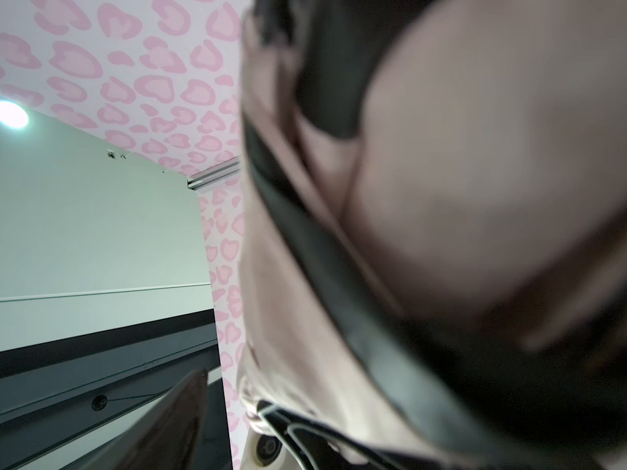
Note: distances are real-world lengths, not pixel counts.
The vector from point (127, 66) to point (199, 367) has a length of 107 inches.
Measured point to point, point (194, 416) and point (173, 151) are 31 inches apart.
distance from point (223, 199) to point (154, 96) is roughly 13 inches
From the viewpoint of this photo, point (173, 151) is 29 inches away.
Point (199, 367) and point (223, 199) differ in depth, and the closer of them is point (223, 199).
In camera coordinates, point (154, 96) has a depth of 22 inches.
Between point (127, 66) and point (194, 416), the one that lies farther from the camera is point (127, 66).
